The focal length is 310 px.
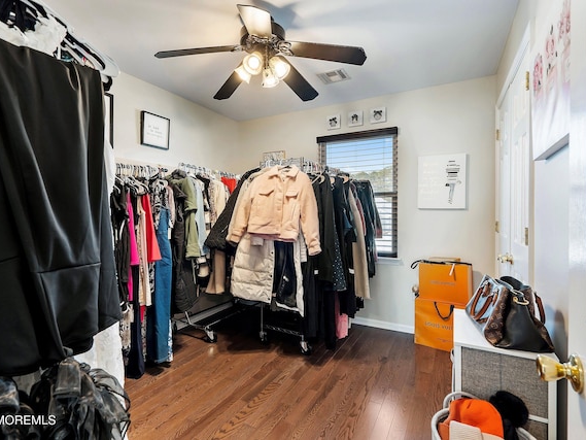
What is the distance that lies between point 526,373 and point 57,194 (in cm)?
167

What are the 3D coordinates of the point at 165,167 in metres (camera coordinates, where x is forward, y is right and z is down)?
(3.05, -1.29, -0.53)

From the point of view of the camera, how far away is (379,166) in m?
3.30

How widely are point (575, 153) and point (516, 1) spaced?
1.80m

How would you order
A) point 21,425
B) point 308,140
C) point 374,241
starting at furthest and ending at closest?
1. point 308,140
2. point 374,241
3. point 21,425

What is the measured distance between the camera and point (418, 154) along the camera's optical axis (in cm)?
308

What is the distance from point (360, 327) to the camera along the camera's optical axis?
328 cm

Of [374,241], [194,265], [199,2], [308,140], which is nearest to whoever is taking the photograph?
[199,2]

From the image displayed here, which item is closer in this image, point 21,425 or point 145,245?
point 21,425

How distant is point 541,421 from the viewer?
1.19 metres

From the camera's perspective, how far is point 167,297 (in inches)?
90.8

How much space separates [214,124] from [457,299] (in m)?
3.17

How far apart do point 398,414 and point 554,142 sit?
5.34ft

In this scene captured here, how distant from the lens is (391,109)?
3.20 metres

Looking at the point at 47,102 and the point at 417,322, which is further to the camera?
the point at 417,322

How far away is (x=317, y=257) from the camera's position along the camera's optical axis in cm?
238

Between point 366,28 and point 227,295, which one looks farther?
point 227,295

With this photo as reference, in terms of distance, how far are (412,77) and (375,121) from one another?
54cm

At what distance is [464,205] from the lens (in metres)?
2.88

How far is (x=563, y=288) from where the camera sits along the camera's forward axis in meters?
1.15

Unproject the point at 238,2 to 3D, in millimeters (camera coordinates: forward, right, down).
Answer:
(1794, -323, -1276)

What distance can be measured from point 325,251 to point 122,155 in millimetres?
1986

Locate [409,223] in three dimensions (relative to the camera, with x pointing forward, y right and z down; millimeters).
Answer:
(3140, 1169, 31)
